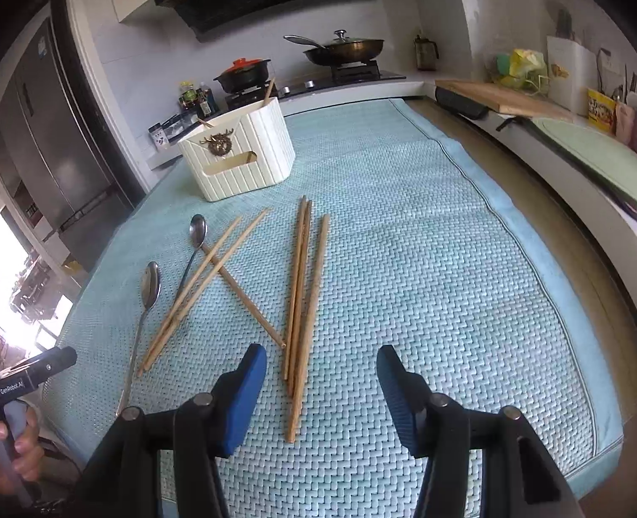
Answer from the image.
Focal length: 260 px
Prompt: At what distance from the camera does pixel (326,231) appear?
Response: 276 mm

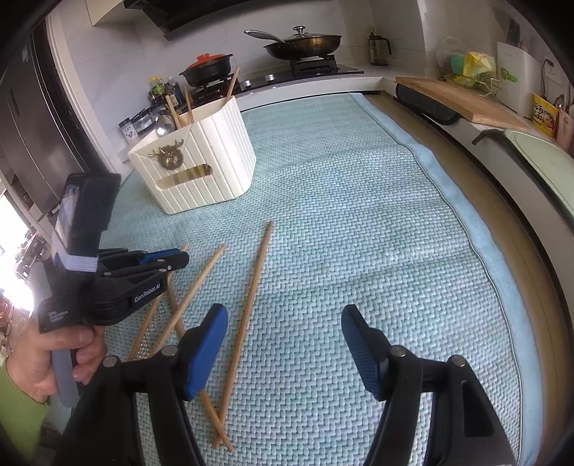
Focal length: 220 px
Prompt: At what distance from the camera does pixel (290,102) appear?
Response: 557 mm

